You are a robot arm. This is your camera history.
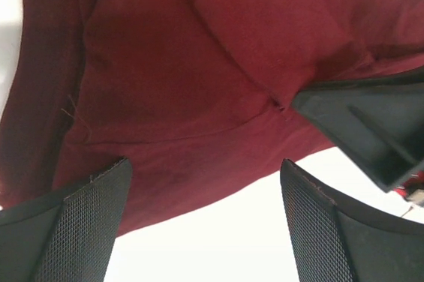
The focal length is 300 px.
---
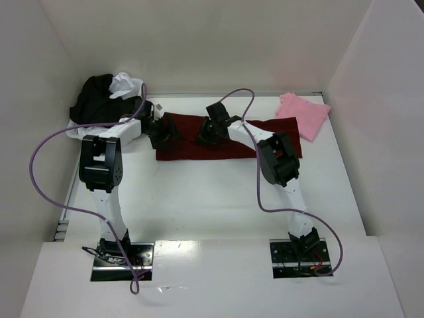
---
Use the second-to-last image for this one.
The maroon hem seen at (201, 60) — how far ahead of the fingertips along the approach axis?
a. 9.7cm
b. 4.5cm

b. 4.5cm

